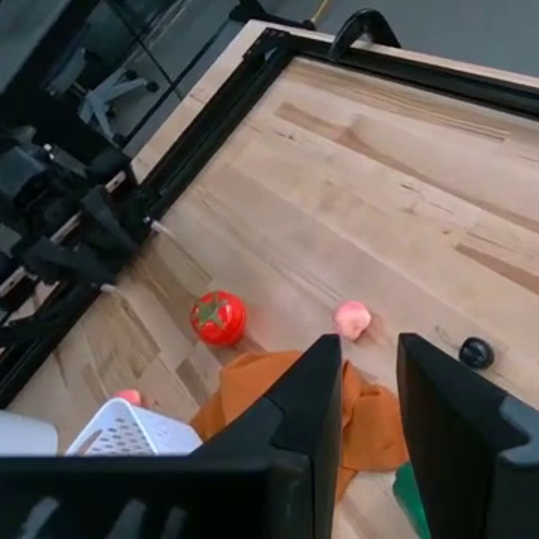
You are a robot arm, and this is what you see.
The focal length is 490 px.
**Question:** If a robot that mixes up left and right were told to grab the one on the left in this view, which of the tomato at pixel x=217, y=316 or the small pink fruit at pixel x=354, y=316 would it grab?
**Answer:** The small pink fruit.

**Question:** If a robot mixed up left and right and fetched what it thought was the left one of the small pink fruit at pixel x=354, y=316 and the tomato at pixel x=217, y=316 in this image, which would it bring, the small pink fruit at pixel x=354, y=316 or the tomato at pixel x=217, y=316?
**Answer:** The small pink fruit.

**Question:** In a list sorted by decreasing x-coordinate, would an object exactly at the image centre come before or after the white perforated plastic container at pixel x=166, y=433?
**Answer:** Before.

